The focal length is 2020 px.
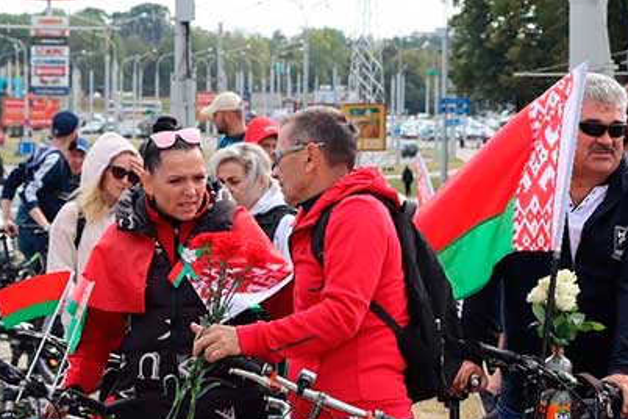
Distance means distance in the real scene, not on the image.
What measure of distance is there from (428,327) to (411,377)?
0.51 ft

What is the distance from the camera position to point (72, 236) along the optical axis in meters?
9.04

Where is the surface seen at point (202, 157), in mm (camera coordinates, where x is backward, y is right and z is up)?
(-5917, -326, 153)

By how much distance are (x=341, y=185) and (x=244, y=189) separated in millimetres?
3348

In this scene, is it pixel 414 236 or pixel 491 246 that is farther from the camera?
pixel 491 246

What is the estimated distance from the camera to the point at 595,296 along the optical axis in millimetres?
6223

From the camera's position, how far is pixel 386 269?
5.40m

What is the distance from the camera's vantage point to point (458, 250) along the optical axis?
6.50 meters

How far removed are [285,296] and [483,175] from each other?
2.97 feet

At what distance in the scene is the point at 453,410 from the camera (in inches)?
257

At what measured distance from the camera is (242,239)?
551cm

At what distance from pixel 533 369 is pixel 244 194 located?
10.5 feet

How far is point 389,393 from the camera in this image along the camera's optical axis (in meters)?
5.44

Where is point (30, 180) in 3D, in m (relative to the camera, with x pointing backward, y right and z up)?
(-14.01, -1.96, 0.20)

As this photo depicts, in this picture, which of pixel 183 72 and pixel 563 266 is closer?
pixel 563 266

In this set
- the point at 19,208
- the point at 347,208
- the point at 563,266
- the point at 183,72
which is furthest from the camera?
the point at 183,72

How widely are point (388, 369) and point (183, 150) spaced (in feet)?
3.21

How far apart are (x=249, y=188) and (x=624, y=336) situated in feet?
9.75

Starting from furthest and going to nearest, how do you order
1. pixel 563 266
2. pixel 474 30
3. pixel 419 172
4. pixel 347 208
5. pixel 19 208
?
pixel 474 30 → pixel 19 208 → pixel 419 172 → pixel 563 266 → pixel 347 208

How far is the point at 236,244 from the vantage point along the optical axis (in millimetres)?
5457

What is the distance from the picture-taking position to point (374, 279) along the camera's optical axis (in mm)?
5279

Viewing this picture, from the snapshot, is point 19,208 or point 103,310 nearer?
point 103,310

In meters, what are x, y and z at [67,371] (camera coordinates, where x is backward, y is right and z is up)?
(-6.11, -0.74, -0.49)
